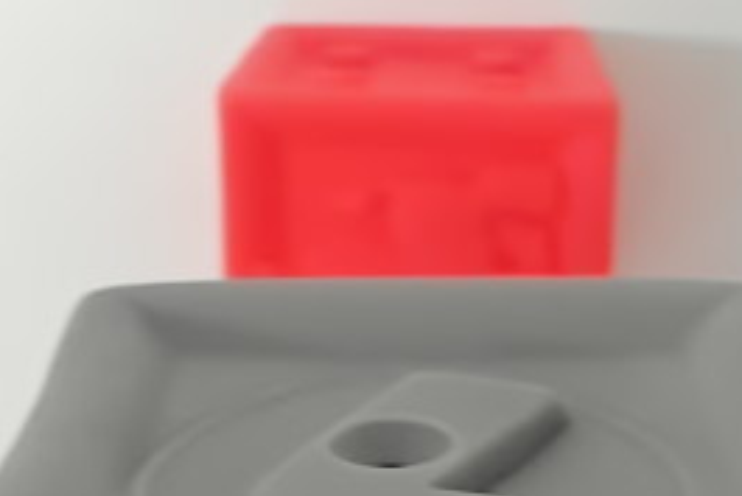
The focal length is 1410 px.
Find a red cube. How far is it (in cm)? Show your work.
Pixel: (387, 149)
Edge pixels: (225, 151), (614, 151)
Size in the image = 614 − 225 = 389 px
True size ≈ 5.2 cm
Depth = focal length × true size / size in the image = 1410 × 5.2 / 389 = 18.8 cm
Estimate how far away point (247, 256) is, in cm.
19.5
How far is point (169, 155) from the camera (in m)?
0.242
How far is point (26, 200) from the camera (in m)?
0.245
